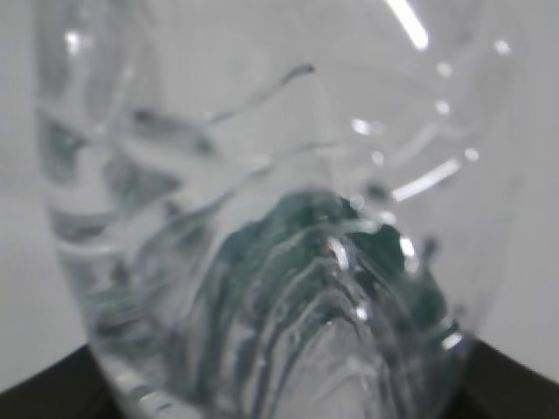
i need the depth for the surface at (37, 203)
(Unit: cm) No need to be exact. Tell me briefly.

In this image, the depth of the surface at (37, 203) is roughly 24 centimeters.

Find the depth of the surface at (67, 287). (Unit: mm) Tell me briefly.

The range from the camera to the surface at (67, 287) is 261 millimeters.

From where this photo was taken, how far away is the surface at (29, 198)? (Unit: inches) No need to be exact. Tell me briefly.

From where the picture was taken, the surface at (29, 198) is about 9 inches away.

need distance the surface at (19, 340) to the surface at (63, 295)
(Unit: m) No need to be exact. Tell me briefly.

The surface at (19, 340) and the surface at (63, 295) are 0.03 meters apart.

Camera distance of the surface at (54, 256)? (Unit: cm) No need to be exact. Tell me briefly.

The surface at (54, 256) lies at roughly 25 centimeters from the camera.

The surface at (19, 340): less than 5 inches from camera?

no

